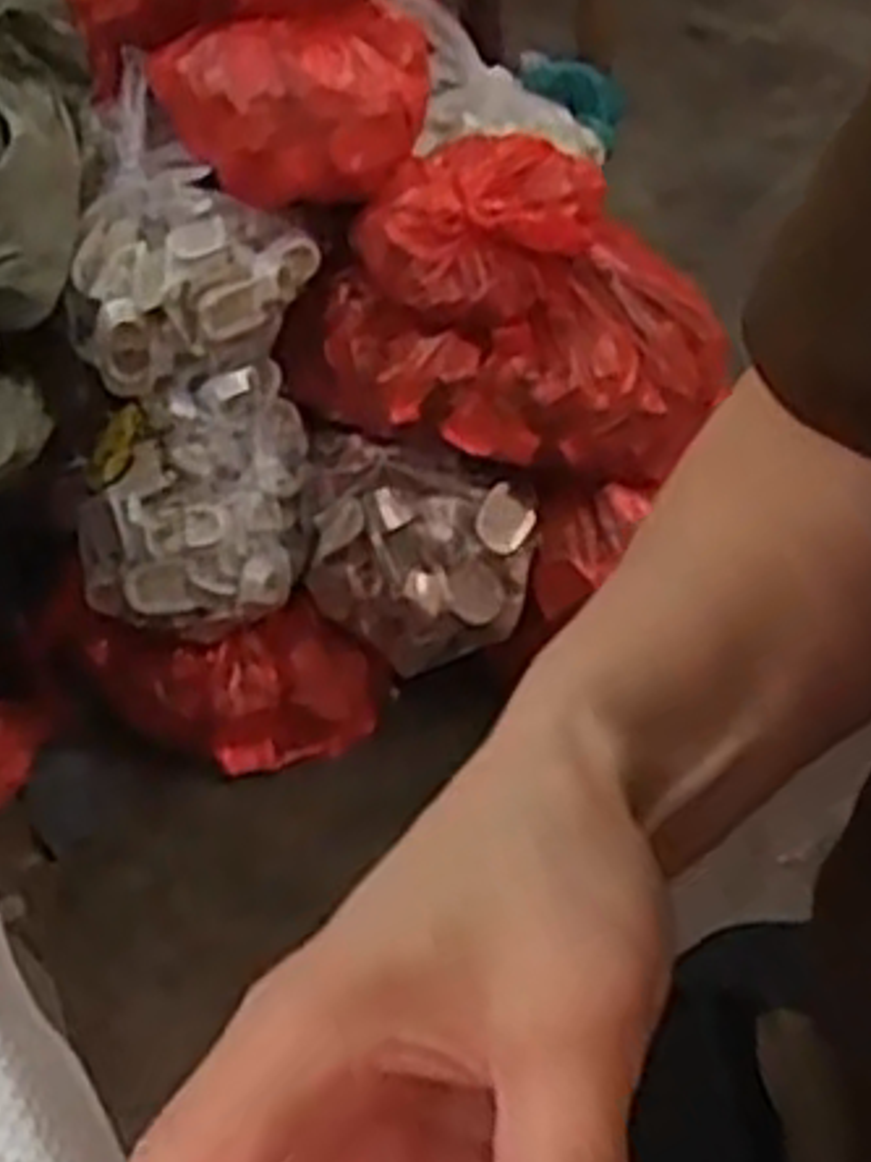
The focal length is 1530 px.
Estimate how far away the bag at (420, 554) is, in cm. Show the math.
Edge pixels: (414, 442), (414, 677)
True size ≈ 19.3 cm
Size in the image = 677 − 442 = 235 px
Distance from the camera = focal length × true size ÷ size in the image = 1530 × 19.3 ÷ 235 = 125.7 cm
